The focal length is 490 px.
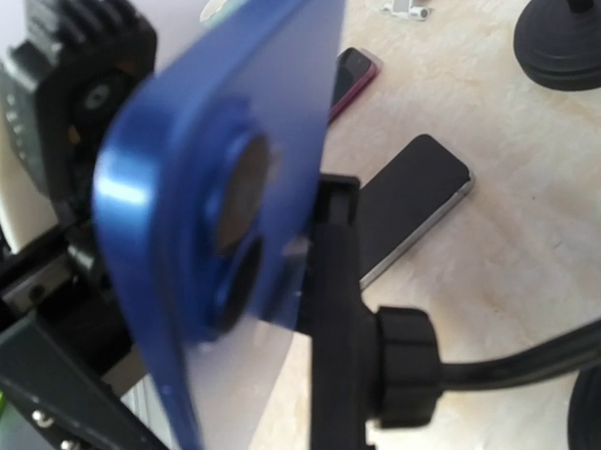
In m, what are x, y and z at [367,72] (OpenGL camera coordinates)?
(0.063, 0.143, -0.444)

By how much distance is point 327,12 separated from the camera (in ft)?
0.287

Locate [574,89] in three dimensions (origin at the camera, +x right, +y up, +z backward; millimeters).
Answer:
(176, 87, -282)

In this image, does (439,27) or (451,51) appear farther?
(439,27)

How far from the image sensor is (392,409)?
9.0 cm

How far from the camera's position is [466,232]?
0.966 feet

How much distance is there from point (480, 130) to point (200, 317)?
0.304m

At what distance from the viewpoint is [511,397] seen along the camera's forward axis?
225mm

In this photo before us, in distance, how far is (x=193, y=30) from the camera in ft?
2.267

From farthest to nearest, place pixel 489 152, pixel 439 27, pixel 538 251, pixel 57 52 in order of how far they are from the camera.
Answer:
pixel 439 27
pixel 489 152
pixel 538 251
pixel 57 52

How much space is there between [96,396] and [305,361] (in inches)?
9.15

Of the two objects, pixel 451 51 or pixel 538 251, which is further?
pixel 451 51

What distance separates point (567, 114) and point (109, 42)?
281mm

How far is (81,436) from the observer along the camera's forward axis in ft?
0.364

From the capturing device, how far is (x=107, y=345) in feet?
0.530

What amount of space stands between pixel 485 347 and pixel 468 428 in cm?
4.4

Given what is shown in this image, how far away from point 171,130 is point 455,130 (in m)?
0.325

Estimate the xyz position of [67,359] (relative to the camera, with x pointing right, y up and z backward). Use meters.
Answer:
(-0.061, -0.035, -0.118)

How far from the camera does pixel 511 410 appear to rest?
0.221 m

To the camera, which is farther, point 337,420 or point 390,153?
point 390,153

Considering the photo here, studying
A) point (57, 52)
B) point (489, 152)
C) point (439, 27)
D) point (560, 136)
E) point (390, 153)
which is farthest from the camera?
point (439, 27)

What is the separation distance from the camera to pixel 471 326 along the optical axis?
0.260 metres

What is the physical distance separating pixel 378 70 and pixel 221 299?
0.420 metres
